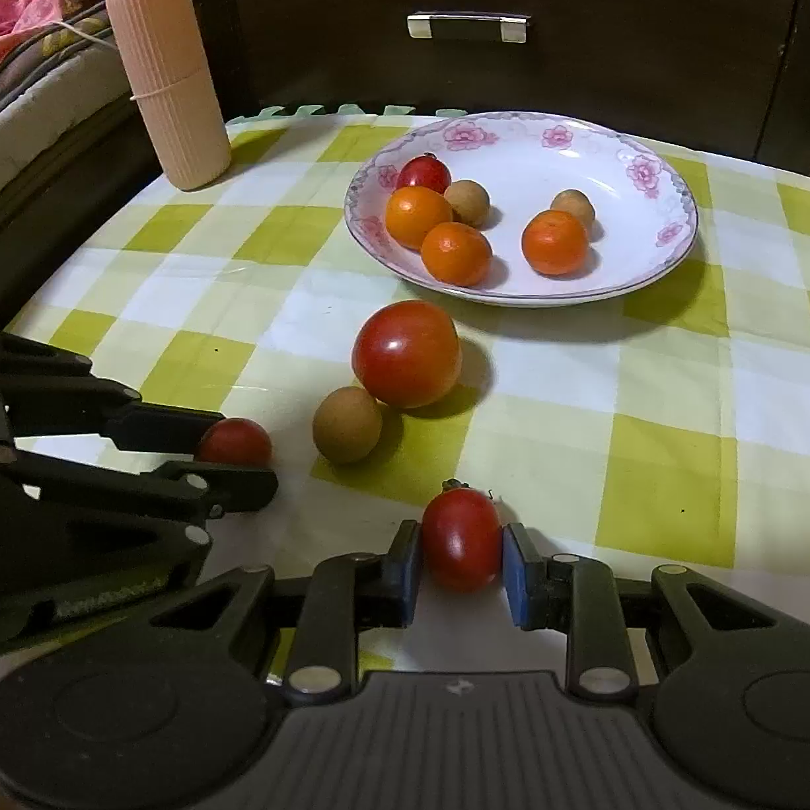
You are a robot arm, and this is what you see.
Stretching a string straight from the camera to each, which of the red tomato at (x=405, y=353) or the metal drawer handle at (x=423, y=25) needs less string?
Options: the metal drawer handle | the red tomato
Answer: the red tomato
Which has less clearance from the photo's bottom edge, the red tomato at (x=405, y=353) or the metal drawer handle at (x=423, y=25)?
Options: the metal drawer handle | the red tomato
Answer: the red tomato
